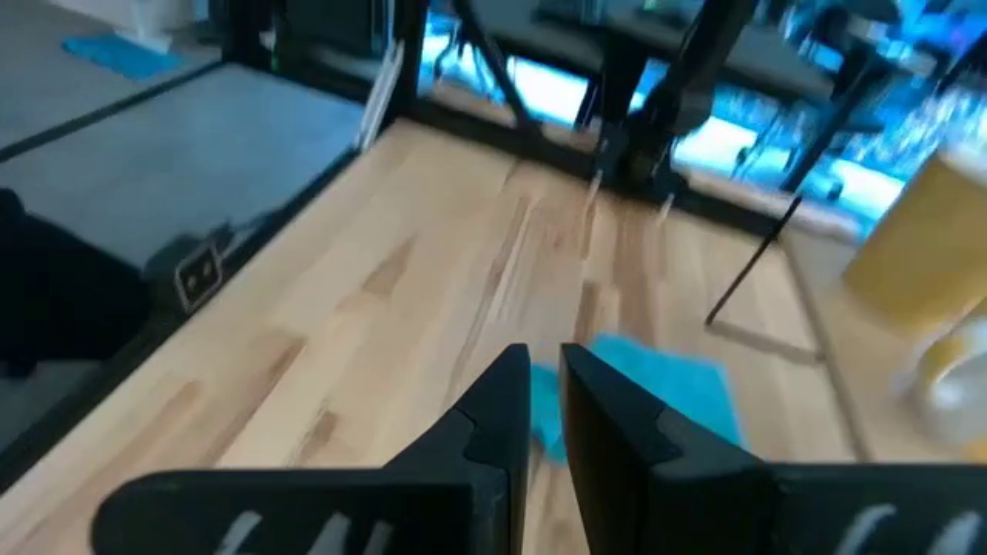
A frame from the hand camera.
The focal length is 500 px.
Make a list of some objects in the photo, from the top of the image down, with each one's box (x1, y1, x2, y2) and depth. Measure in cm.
- thin black rod: [452, 0, 541, 136]; 67.6 cm
- blue cloth: [62, 34, 182, 80]; 253.3 cm
- thin black rod: [780, 45, 887, 193]; 218.4 cm
- thin black rod: [0, 60, 224, 163]; 195.1 cm
- yellow cup: [844, 146, 987, 338]; 35.4 cm
- black power outlet: [173, 240, 224, 313]; 40.6 cm
- blue cloth: [532, 335, 745, 462]; 46.3 cm

